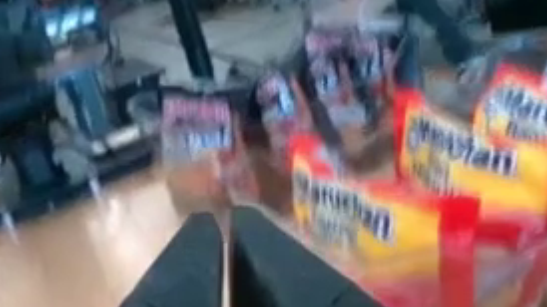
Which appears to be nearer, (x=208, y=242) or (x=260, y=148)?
(x=208, y=242)

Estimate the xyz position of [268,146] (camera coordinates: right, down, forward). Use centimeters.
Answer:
(-0.7, -0.6, 54.9)

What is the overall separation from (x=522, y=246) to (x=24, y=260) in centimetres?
44.3

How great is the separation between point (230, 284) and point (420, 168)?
0.320m

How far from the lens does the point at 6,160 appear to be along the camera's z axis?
27.82 inches

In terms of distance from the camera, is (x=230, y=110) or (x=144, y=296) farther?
(x=230, y=110)

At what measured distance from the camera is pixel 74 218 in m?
0.655

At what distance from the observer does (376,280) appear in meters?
0.317

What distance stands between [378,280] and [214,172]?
273mm

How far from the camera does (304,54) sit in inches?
24.58

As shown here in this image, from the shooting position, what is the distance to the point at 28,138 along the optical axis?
70.7cm

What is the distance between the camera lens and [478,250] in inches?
12.08

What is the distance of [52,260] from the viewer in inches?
22.65

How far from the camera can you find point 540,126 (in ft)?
1.244

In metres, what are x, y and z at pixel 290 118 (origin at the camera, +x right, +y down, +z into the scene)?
(0.012, -0.029, 0.553)

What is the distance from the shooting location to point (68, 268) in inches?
21.86

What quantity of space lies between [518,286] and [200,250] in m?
0.264

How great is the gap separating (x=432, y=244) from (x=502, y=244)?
38mm

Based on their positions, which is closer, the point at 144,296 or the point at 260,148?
the point at 144,296

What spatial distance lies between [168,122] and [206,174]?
0.064m

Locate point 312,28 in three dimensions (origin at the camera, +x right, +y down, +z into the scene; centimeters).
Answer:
(3.5, -12.3, 65.6)
